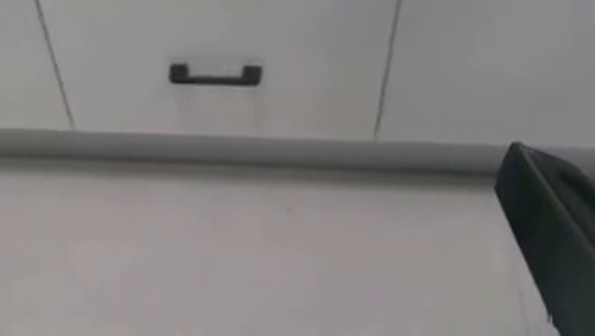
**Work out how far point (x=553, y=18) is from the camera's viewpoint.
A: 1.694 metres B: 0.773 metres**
B

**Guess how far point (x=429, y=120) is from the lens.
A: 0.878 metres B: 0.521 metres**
A

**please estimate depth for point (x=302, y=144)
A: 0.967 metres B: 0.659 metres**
A

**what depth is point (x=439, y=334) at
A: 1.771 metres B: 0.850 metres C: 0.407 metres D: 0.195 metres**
B

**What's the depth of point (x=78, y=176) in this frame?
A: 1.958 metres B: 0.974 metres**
B

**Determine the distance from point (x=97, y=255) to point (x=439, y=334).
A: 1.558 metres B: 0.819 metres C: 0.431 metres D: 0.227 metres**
C

